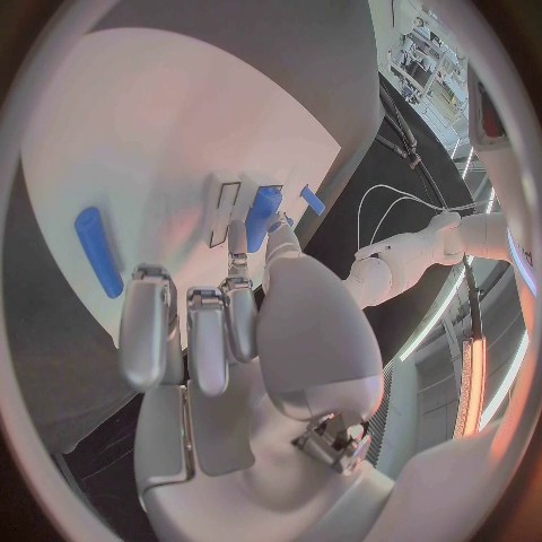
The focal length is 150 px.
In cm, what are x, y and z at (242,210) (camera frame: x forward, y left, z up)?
(13.2, 2.1, 4.3)

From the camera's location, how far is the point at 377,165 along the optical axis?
1.605 ft

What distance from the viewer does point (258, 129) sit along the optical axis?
9.9 centimetres

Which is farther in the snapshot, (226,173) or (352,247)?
(352,247)

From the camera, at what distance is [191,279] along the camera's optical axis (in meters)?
0.162

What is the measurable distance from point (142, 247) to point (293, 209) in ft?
0.765

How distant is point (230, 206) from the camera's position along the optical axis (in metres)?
0.119

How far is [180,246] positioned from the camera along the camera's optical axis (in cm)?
11.8

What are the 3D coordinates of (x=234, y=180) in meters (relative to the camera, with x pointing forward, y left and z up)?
(0.106, 0.024, 0.055)

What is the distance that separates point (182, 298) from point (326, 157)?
0.287 m

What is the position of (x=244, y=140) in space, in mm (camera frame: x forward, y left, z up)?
(99, 16, 78)

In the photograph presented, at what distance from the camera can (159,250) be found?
101 millimetres

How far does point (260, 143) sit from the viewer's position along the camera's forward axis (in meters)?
0.112

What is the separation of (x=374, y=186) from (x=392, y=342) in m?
0.878

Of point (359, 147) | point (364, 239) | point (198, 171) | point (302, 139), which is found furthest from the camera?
point (364, 239)

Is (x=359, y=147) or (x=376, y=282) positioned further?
(x=359, y=147)

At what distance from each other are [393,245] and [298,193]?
253mm

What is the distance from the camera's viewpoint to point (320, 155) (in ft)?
0.668

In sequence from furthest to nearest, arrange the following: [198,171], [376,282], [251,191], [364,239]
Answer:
[364,239] > [376,282] > [251,191] > [198,171]

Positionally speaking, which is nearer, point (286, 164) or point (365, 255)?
point (286, 164)

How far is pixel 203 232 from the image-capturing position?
0.129 meters

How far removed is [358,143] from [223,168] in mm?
433
